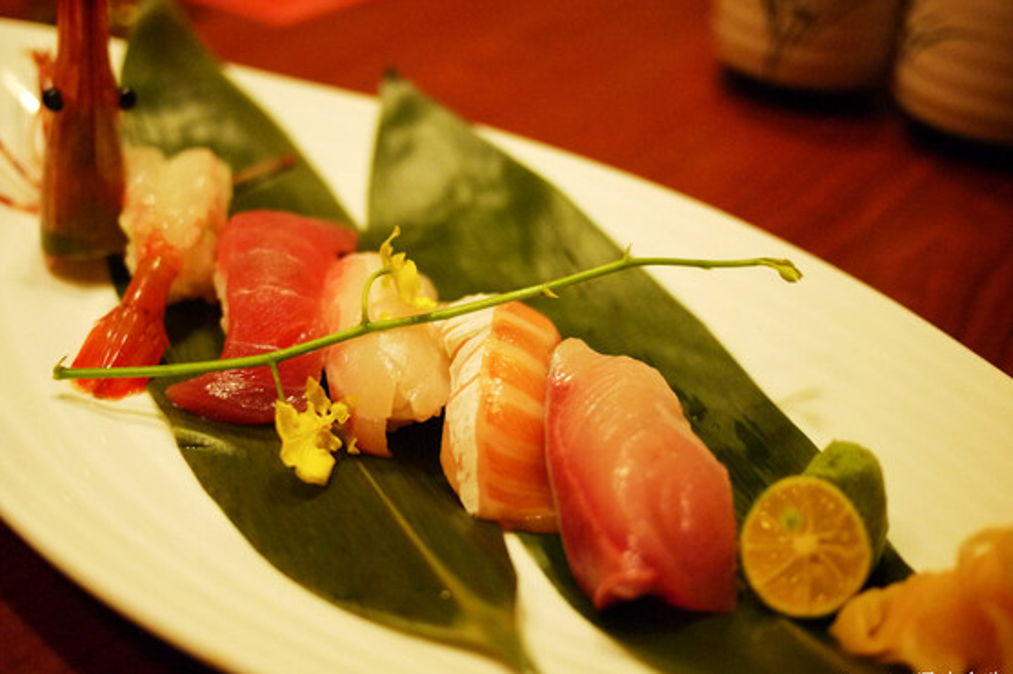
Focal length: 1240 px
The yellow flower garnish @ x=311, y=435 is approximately 1.8 cm in width.
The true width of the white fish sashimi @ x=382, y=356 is 3.0 cm.
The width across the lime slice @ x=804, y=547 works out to 3.0 cm.
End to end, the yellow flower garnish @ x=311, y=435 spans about 2.5 cm.
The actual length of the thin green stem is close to 17.2 cm.
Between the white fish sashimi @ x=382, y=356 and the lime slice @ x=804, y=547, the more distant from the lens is the white fish sashimi.
